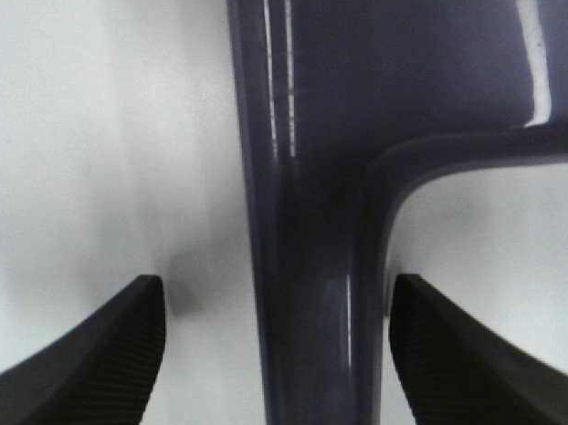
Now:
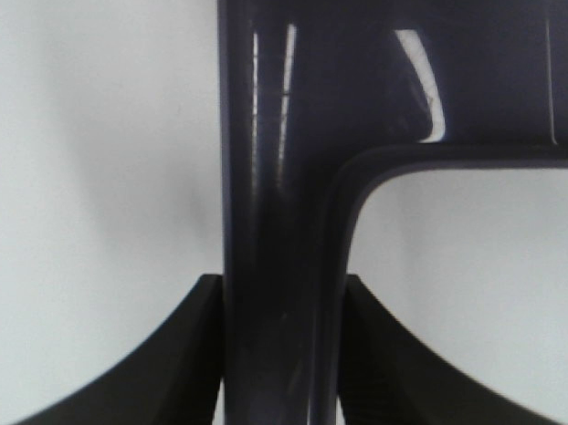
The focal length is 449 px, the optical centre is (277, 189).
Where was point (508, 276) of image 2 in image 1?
hidden
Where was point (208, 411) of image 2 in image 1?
on the gripper
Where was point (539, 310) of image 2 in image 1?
hidden
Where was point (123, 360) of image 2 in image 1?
on the gripper
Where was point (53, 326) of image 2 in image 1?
out of view
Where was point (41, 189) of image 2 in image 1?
out of view
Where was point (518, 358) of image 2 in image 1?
out of view
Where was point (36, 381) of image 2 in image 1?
out of view
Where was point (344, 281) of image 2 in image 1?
on the gripper
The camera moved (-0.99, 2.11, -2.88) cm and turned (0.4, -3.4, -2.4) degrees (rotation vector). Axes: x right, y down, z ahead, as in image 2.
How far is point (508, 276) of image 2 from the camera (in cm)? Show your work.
In image 1: hidden, so can't triangulate
Estimated depth ~ 17.4 cm
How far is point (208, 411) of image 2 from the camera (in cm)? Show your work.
In image 1: it moves with the camera, so can't triangulate
Estimated depth ~ 9.7 cm
